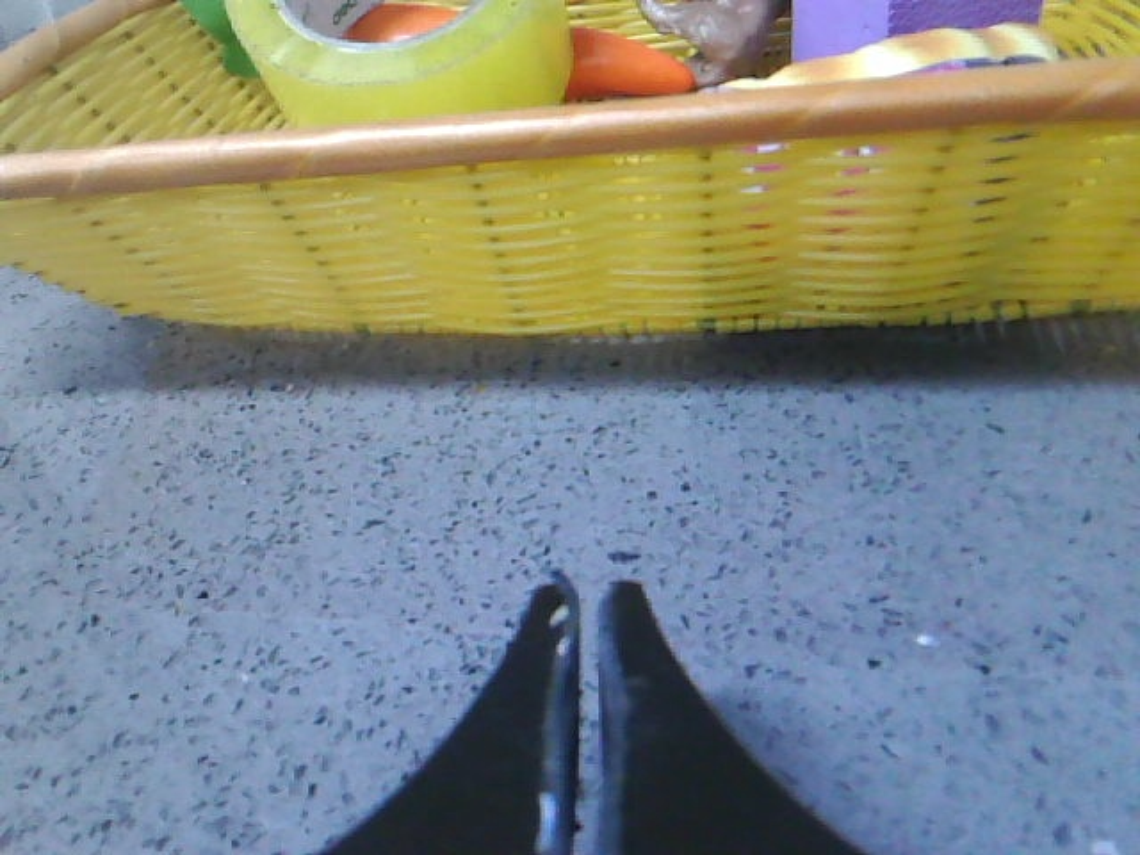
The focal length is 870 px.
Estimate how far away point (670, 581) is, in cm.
17.0
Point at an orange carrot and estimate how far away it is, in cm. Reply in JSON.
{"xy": [615, 68], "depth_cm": 32.8}
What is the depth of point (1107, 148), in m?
0.152
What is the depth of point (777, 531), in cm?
17.6
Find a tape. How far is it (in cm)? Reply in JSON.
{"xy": [419, 54], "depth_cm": 26.7}
